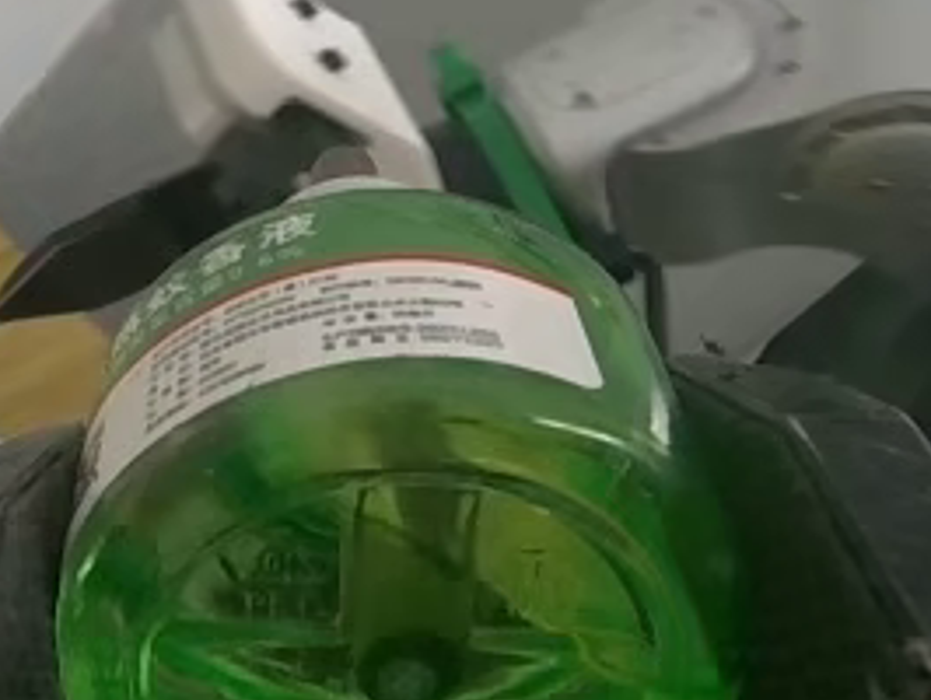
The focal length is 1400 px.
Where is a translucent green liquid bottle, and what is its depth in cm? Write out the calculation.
Location: (397, 582)
Edges: (75, 535), (719, 535)
Span in pixels = 719 - 75 = 644 px
Real span ≈ 3.9 cm
Distance = focal length · real span / span in pixels = 1400 · 3.9 / 644 = 8.5 cm
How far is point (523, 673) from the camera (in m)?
0.09
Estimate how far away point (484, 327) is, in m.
0.09
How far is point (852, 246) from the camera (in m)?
0.31
